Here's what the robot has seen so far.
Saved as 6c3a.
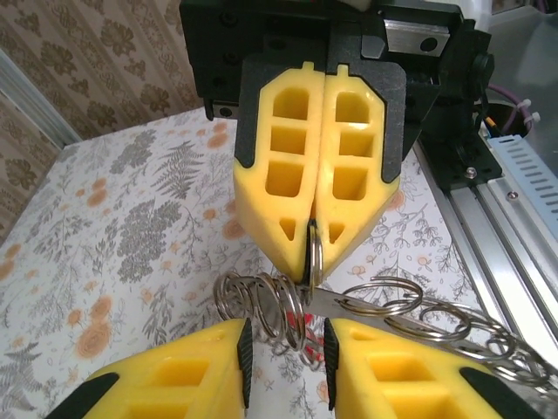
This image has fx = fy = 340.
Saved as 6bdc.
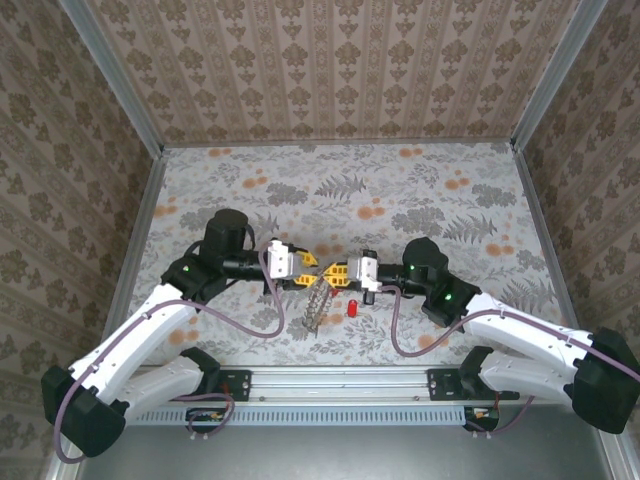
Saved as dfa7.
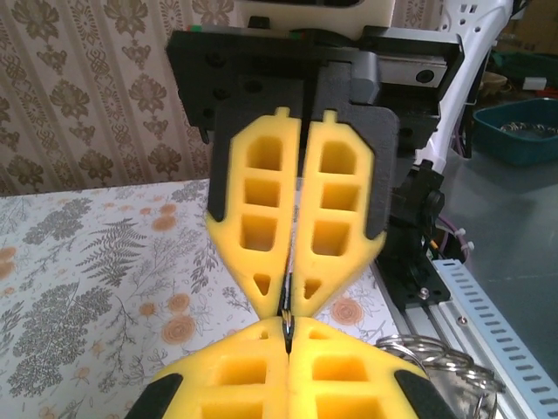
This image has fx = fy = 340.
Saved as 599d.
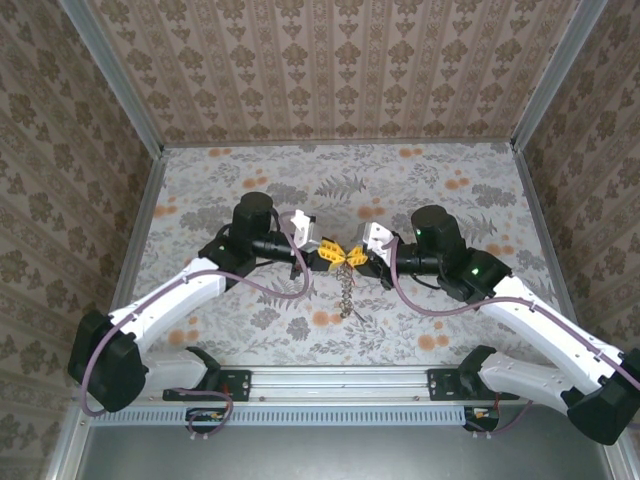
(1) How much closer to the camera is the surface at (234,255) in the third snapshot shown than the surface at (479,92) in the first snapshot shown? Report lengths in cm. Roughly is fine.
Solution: 27 centimetres.
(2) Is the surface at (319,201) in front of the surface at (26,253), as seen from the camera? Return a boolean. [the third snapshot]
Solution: True
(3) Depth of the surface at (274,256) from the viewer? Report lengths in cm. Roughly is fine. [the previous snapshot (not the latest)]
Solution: 10 centimetres.
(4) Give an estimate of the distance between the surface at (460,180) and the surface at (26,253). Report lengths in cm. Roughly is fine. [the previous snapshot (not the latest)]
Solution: 75 centimetres.
